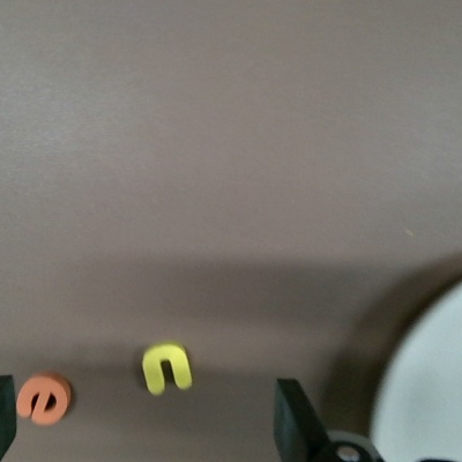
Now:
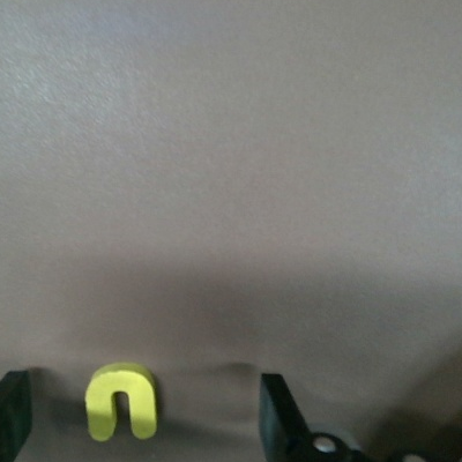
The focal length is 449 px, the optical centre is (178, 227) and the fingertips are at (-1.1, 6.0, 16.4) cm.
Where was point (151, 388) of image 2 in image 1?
[184, 356]
